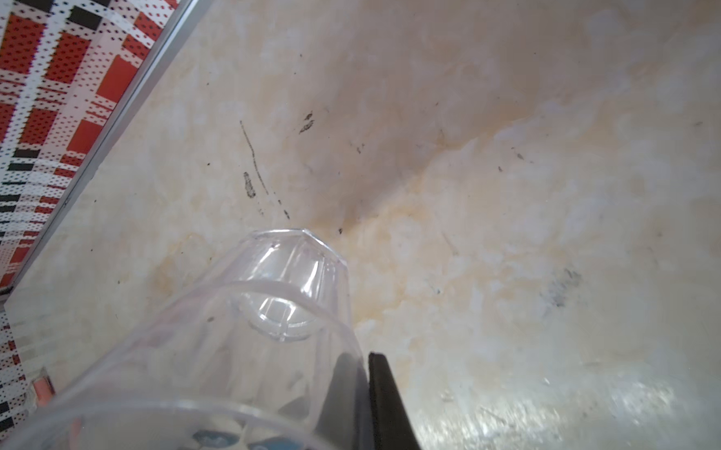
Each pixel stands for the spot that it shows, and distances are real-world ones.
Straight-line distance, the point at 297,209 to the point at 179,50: two hundred seven millimetres.
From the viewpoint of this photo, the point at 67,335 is four hundred thirty-four millimetres away.
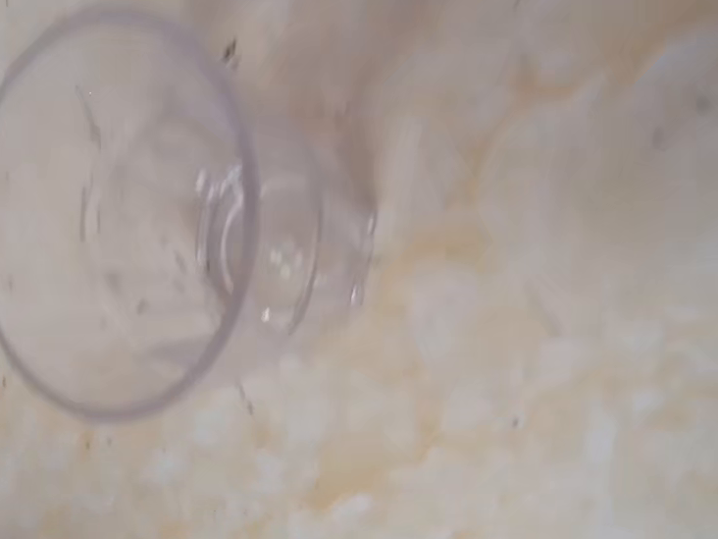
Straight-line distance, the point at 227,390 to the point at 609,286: one hundred twenty-seven millimetres.
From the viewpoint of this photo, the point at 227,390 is two hundred thirty-four millimetres away.
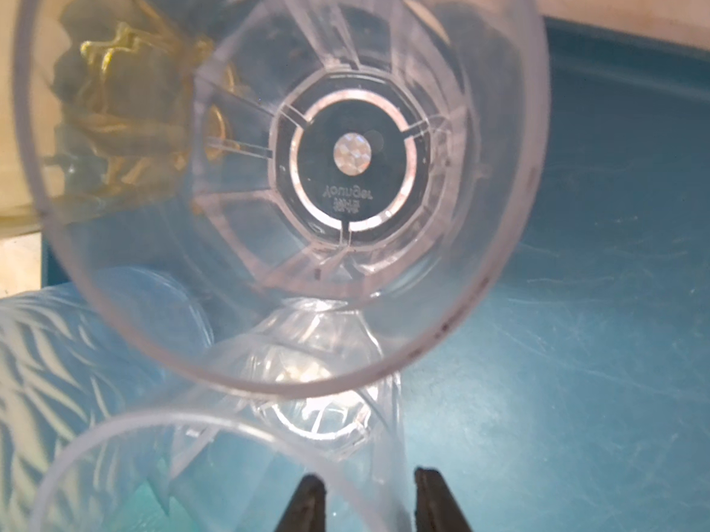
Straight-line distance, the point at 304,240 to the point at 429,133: fifty-nine millimetres.
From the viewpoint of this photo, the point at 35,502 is ninety millimetres away.
